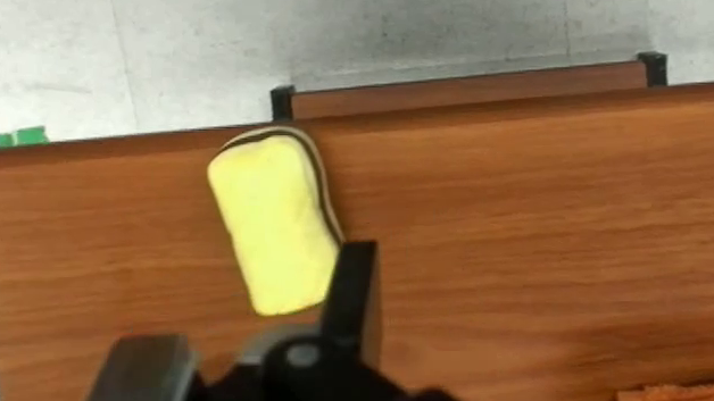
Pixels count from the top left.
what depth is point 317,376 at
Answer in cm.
11.2 centimeters
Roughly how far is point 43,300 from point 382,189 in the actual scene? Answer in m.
0.183 meters
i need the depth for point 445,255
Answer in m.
0.422 meters
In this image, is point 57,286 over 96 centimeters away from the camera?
nope
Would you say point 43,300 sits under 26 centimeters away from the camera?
nope
